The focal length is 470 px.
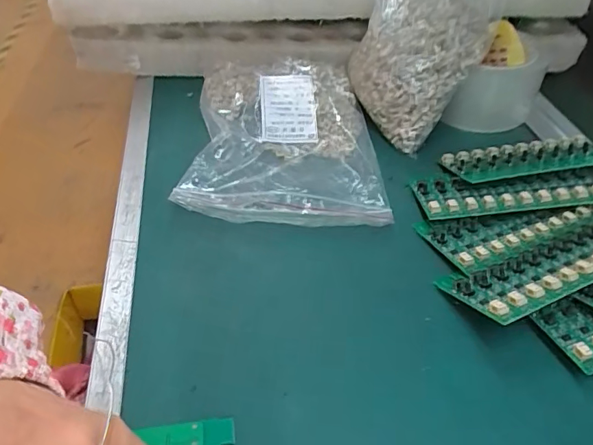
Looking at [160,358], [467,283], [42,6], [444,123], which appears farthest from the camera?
[42,6]

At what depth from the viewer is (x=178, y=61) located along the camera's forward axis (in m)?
0.50

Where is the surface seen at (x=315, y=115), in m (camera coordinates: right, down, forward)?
(0.017, -0.099, 0.435)

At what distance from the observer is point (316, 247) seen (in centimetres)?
33.9

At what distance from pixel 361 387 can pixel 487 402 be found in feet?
0.22

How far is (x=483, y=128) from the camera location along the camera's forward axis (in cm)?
46.3

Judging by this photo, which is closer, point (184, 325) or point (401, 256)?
point (184, 325)

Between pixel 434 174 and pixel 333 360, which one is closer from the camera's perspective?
pixel 333 360

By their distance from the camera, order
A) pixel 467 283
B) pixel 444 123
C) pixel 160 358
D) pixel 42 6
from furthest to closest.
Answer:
pixel 42 6, pixel 444 123, pixel 467 283, pixel 160 358

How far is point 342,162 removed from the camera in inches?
16.09

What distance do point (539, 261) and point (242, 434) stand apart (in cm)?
22.0

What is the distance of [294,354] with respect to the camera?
287mm

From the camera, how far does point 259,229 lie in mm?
351

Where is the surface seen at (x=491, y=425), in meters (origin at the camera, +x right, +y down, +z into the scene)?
(0.103, 0.108, 0.256)

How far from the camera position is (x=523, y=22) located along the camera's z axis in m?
0.52

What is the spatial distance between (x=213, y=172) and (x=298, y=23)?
21.5 cm

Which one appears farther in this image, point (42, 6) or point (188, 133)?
point (42, 6)

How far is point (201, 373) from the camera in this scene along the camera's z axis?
0.880ft

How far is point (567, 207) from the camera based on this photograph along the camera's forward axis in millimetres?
362

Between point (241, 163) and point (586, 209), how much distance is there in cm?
26.7

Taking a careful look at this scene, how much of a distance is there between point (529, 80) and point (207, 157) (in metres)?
0.30

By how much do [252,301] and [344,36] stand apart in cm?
34.3

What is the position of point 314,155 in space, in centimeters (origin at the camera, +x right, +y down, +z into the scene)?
(1.5, -5.8, 41.2)
